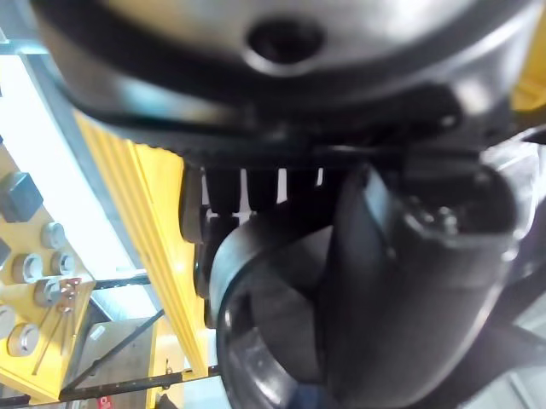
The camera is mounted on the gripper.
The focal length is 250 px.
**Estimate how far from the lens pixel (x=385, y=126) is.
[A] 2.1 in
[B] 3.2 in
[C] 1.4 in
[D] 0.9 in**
[A] 2.1 in

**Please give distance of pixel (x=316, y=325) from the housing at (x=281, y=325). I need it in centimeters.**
1.1 cm

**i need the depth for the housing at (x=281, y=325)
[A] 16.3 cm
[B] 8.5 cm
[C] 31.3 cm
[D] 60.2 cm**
[B] 8.5 cm

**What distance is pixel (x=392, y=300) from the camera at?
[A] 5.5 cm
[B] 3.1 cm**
[A] 5.5 cm

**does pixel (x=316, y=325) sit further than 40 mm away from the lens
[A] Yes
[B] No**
[A] Yes

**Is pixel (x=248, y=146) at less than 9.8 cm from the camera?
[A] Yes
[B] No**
[A] Yes

